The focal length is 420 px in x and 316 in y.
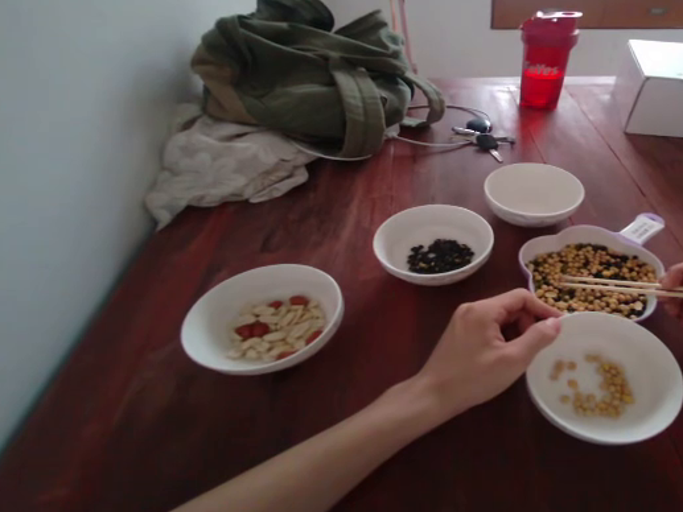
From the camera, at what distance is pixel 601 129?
580mm

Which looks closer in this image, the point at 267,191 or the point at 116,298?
the point at 116,298

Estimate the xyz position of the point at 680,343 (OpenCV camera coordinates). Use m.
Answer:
(0.291, 0.112, 0.321)

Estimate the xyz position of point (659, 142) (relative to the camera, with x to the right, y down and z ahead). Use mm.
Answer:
(497, -234, 535)

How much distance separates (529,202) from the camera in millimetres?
425

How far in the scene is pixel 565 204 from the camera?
1.374 ft

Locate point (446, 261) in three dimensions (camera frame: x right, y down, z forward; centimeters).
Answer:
(10.8, 1.1, 44.9)

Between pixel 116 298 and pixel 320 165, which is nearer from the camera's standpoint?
pixel 116 298

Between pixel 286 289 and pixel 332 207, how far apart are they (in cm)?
16.8

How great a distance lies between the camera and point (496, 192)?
17.59 inches

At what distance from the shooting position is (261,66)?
1.943 feet

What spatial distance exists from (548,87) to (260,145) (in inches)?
18.78

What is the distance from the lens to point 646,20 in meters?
1.347

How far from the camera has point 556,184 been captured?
0.431 meters

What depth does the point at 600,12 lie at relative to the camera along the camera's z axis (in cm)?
139.0

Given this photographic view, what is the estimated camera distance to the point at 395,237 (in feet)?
1.496

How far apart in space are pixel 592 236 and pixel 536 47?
436mm

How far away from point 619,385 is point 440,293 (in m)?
0.197

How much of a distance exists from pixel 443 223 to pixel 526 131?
1.093 ft

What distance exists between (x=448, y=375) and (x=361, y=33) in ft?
2.167
